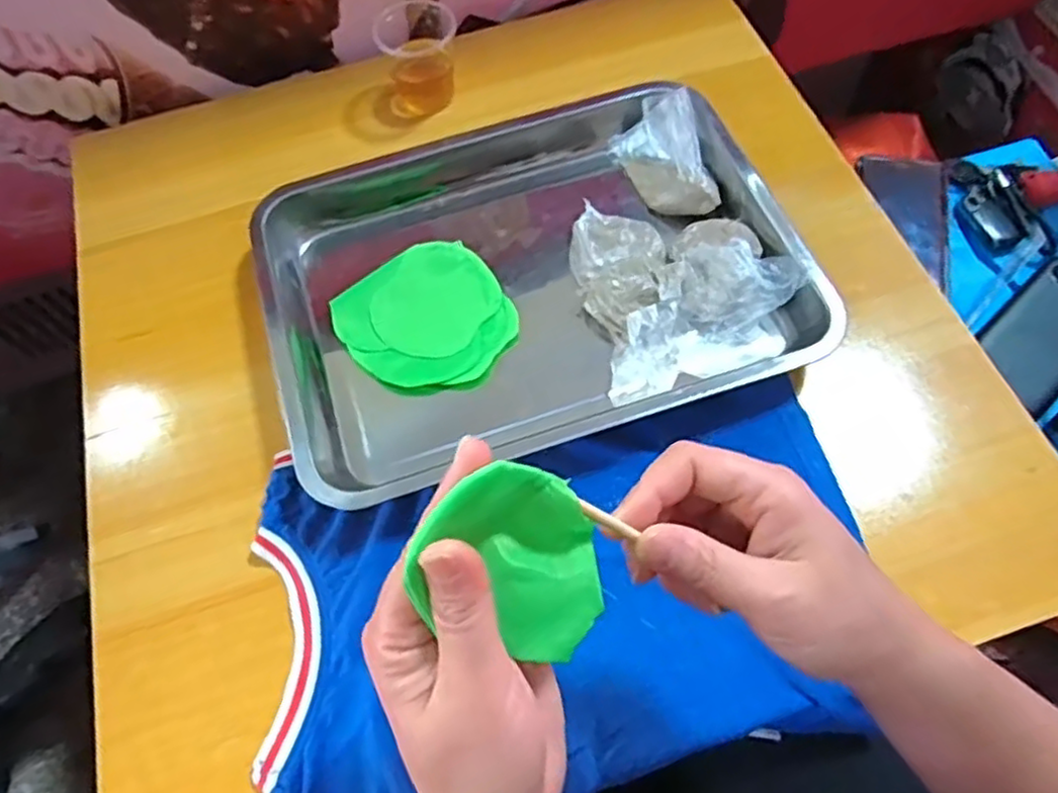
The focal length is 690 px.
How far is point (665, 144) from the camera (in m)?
0.498
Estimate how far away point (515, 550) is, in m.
0.220
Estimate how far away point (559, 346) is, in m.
0.468
